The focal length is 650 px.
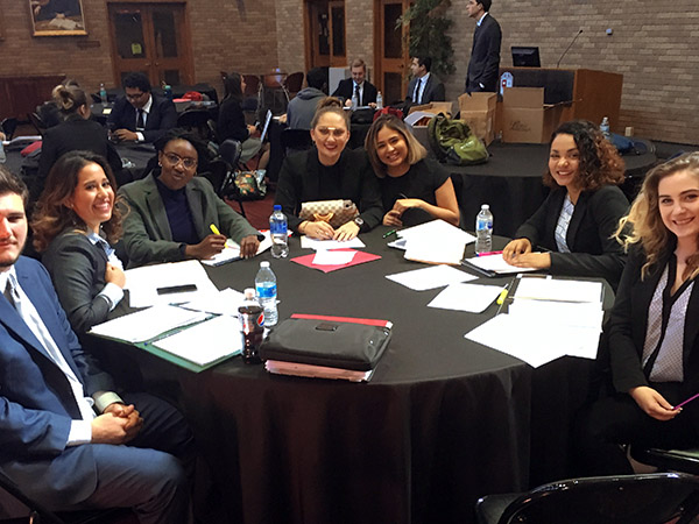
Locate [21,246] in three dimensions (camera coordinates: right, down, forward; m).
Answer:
(-0.95, -0.05, 1.88)

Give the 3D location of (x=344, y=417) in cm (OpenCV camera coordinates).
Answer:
(-1, 43, 180)

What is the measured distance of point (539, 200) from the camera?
4445 mm

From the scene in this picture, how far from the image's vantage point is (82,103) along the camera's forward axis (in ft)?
16.6

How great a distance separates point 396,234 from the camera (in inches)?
127

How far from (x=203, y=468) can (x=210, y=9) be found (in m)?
12.3

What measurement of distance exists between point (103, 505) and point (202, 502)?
0.60m

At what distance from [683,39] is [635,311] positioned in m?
6.72

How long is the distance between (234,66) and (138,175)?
378 inches

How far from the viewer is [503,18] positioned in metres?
9.47

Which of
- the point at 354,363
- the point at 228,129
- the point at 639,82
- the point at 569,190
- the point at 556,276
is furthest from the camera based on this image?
the point at 639,82

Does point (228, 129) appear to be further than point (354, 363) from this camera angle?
Yes

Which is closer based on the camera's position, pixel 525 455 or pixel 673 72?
pixel 525 455

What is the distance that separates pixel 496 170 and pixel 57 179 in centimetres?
305

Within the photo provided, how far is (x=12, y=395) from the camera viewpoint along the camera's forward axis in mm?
1725

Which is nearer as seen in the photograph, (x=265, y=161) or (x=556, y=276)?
(x=556, y=276)

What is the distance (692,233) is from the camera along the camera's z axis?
2039mm

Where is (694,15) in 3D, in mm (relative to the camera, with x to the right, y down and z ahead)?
(3907, -2787, 7371)

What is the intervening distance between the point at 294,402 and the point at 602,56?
7985 mm

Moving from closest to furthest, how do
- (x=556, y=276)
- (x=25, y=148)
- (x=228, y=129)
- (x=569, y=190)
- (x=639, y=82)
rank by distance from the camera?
(x=556, y=276) → (x=569, y=190) → (x=25, y=148) → (x=228, y=129) → (x=639, y=82)

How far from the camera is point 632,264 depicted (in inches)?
86.4

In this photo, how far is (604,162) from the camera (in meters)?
2.87

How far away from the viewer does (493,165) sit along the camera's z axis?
4766 millimetres
